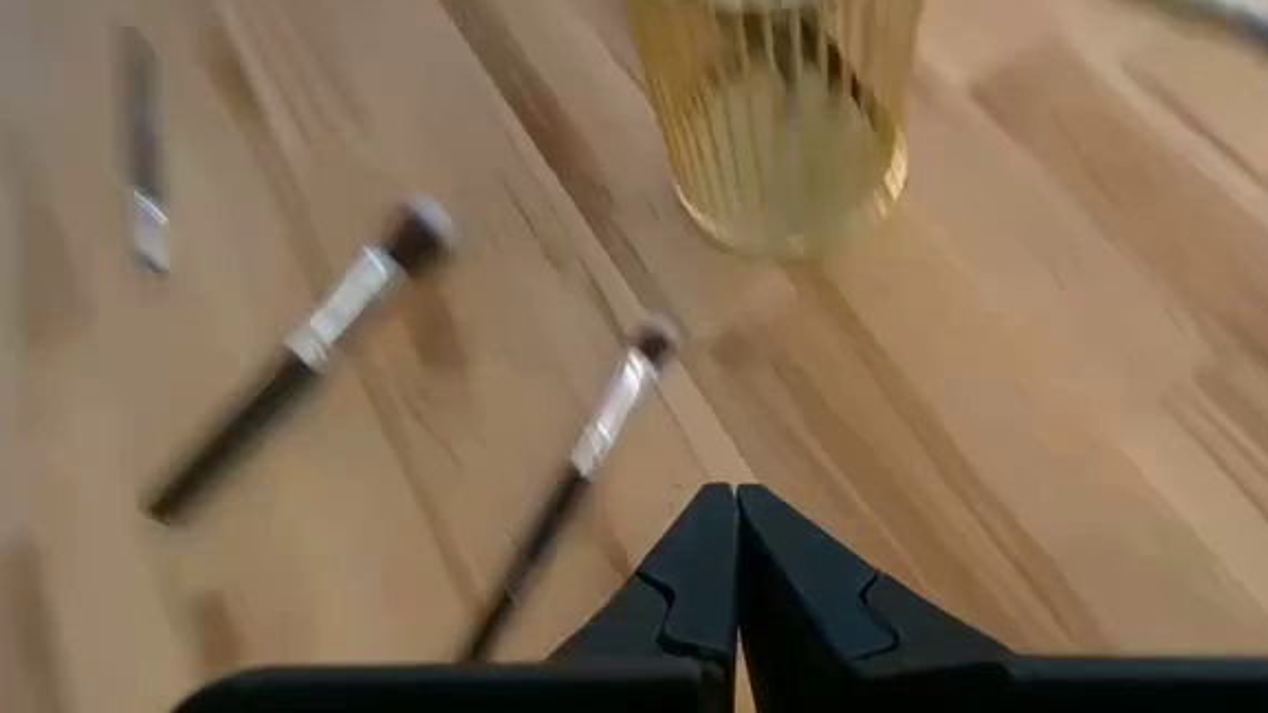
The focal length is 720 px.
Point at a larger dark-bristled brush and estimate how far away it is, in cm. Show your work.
Pixel: (390, 262)
Edge pixels: (147, 504), (443, 211)
Size in pixels = sqrt((443 - 147)**2 + (504 - 211)**2) = 416 px
Actual size ~ 14.6 cm
Depth = focal length * actual size / size in pixels = 720 * 14.6 / 416 = 25.3 cm
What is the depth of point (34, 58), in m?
0.349
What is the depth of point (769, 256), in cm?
23.7
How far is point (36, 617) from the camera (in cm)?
24.1
